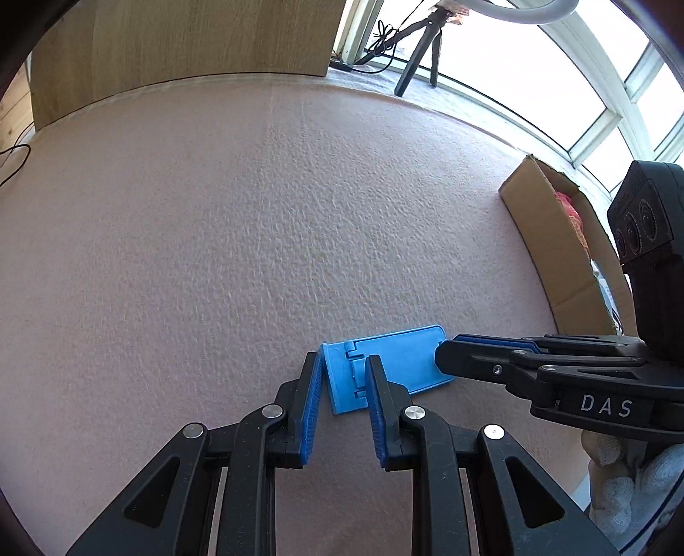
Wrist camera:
Am I right that the surface at [498, 249] is closer to the camera than the surface at [224, 460], or not?
no
Tell which is farther away: the surface at [234, 234] or the surface at [479, 150].
surface at [479, 150]
does the surface at [272, 217] sit further than 40 cm away from the lens
no
is the surface at [331, 407] closer than 7 cm to the camera
no
how far away is the surface at [169, 115] from the camera in this shot
Give it in cm. Leave out the unit.
18.4
If I drew a straight line from the surface at [498, 249] to the surface at [234, 234], how long would it be, in cm? Leave out the unit.
21.6
Estimate, in the real 3D scene, the distance from the surface at [169, 115] to the surface at [479, 150]. Give it in cm. Leave out the unit.
39.1
